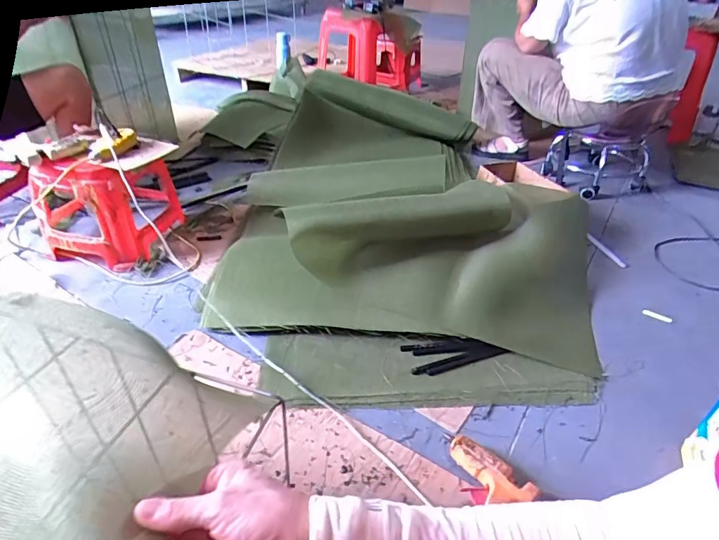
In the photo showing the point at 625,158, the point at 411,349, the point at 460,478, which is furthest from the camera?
the point at 625,158

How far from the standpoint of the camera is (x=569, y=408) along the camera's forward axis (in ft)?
2.983

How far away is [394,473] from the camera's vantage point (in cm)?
79.2

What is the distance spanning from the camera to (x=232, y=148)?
1.735 m

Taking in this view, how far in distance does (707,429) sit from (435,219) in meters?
0.699

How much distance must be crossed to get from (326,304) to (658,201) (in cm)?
131.9

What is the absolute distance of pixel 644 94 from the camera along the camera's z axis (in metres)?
1.499

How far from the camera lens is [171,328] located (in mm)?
1072

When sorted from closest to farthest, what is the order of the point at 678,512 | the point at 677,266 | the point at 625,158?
the point at 678,512 → the point at 677,266 → the point at 625,158

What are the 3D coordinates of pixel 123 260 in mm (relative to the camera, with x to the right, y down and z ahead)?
(-640, -26, 1236)

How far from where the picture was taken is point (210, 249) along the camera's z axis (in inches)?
51.31

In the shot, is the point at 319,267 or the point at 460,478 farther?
the point at 319,267

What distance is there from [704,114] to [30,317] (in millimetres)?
2594

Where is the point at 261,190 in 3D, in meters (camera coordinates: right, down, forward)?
(-0.304, -0.245, 1.409)

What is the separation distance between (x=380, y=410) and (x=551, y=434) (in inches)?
12.90

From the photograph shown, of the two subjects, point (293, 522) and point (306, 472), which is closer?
point (293, 522)

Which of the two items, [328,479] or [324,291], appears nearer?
[328,479]

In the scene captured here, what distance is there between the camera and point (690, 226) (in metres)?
1.499

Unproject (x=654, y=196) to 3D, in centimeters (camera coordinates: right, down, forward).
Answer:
(107.7, -26.8, 166.2)

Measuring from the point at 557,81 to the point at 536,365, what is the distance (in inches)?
40.33

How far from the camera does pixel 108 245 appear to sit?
120.9cm

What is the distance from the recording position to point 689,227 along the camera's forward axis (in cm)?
149.5

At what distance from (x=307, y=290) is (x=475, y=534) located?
2.654 feet
